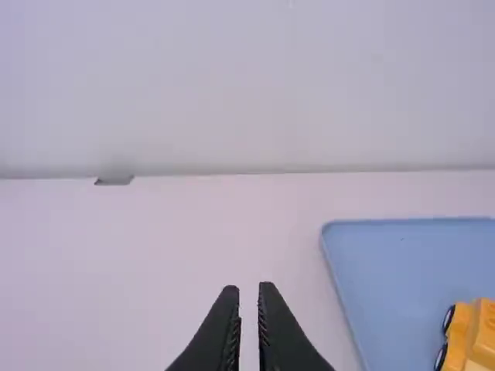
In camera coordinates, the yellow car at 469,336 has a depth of 0.253 m.
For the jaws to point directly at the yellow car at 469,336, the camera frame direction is down.
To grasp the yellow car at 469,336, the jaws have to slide right.
